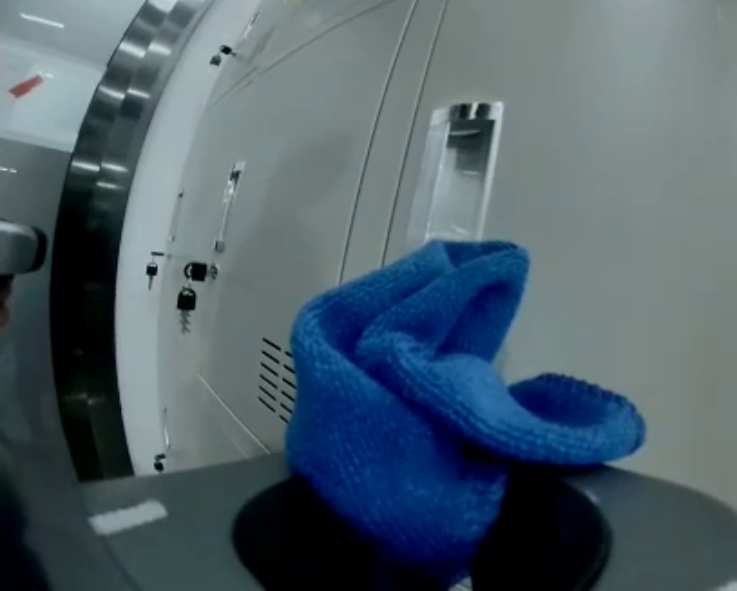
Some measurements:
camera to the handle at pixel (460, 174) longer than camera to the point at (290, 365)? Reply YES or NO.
NO
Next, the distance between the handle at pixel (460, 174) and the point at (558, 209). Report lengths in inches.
2.1
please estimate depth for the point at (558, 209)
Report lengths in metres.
0.095
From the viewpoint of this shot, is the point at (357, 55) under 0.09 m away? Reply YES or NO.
NO
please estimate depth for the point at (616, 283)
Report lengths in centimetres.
7.9
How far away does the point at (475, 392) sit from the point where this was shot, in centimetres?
5.9
